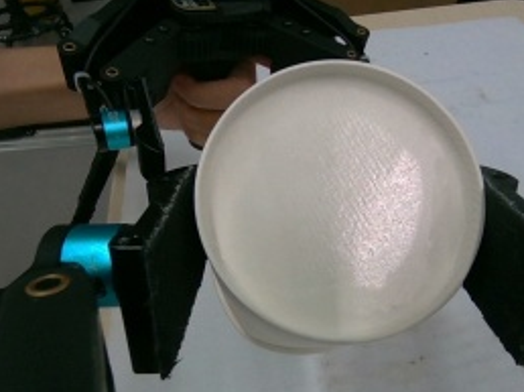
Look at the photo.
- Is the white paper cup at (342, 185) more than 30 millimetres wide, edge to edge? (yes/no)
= yes
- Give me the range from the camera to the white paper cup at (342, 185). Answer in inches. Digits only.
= 3.9
